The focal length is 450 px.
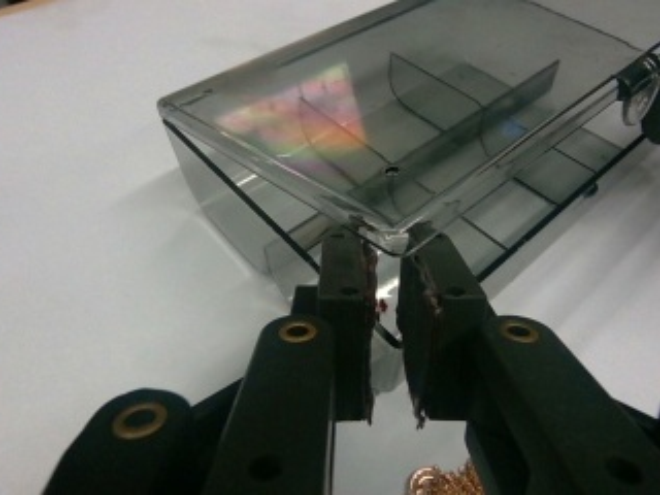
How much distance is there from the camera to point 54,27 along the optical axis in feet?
0.98

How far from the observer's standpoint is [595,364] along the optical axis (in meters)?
0.15

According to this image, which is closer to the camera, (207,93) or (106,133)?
(207,93)

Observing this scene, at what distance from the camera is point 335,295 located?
0.08 m

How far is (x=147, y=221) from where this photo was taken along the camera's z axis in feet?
0.64

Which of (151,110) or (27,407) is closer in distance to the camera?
(27,407)

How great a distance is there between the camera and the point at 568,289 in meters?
0.17

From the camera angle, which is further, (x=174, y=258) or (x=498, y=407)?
(x=174, y=258)

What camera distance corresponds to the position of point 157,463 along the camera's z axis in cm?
5.2

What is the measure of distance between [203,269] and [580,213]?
0.16 meters

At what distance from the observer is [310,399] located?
0.06 metres

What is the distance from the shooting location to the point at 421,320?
0.08m

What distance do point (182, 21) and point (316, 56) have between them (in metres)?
0.16

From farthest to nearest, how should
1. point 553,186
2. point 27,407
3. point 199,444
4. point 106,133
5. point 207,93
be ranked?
point 106,133, point 553,186, point 207,93, point 27,407, point 199,444

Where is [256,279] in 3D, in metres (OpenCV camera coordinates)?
(-0.029, 0.013, 0.177)

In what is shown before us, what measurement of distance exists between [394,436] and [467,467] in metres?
0.02

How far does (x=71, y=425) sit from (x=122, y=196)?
0.331 ft

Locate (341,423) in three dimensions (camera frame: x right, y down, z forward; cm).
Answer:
(0.4, 5.6, 14.2)

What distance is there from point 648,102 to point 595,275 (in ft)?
0.22

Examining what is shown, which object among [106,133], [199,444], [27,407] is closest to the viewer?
[199,444]

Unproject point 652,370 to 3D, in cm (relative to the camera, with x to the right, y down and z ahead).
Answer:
(11.2, 4.2, 15.1)

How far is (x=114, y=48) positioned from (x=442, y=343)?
0.970 feet

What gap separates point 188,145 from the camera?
6.29 inches
